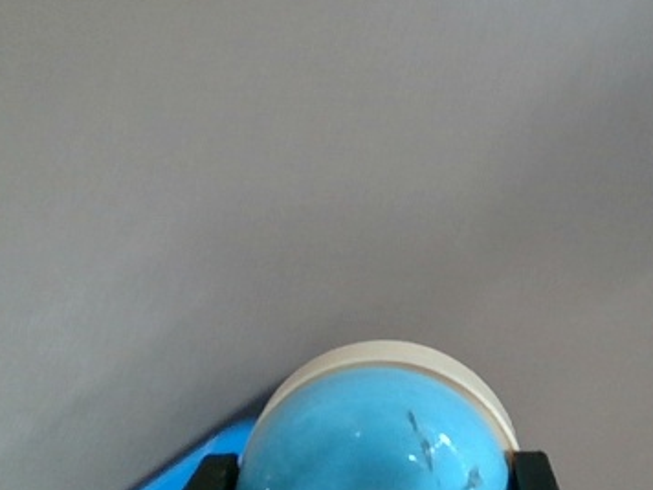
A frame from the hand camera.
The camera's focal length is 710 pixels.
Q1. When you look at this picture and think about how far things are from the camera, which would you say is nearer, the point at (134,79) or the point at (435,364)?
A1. point at (435,364)

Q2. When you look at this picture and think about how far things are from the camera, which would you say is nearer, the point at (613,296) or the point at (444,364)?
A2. point at (444,364)

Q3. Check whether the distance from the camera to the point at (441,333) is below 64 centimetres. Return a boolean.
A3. True

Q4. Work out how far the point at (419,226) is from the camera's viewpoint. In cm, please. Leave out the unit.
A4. 29.0

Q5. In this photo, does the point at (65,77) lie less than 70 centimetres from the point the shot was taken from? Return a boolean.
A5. True

